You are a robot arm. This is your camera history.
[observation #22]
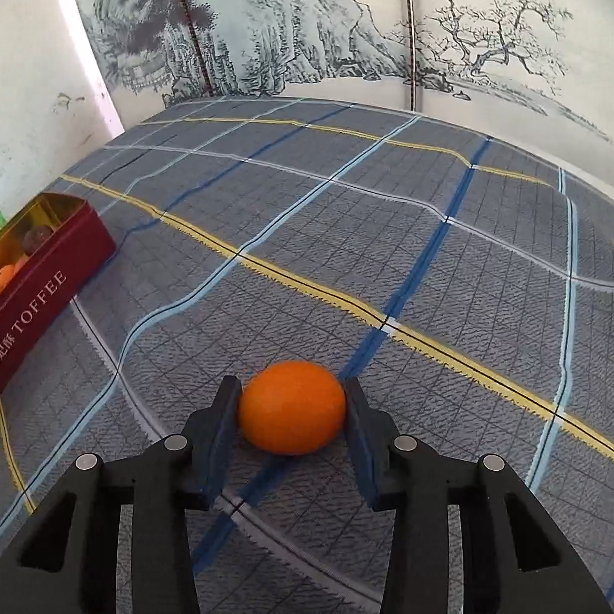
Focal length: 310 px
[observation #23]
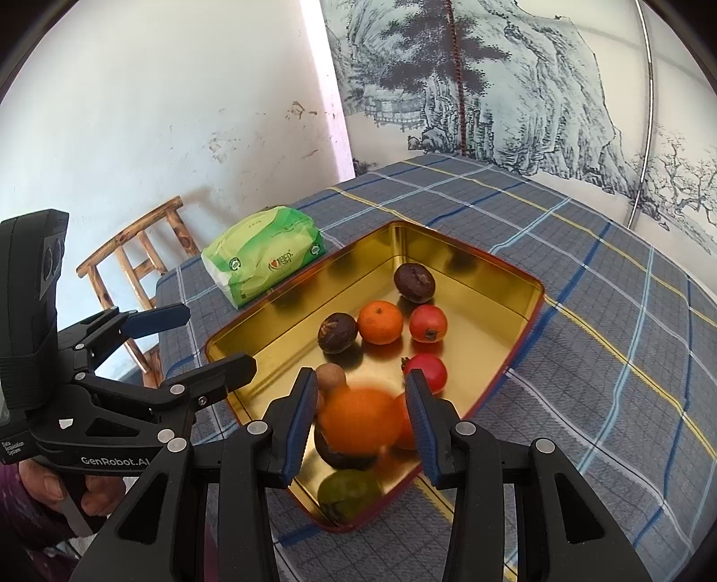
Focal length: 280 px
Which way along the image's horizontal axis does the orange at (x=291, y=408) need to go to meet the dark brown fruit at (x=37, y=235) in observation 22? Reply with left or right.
left

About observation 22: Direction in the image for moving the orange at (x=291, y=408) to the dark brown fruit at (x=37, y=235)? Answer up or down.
up

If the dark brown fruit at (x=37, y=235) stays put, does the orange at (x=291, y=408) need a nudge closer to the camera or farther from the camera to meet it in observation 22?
farther

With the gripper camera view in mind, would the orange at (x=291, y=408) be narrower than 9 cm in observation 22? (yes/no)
yes

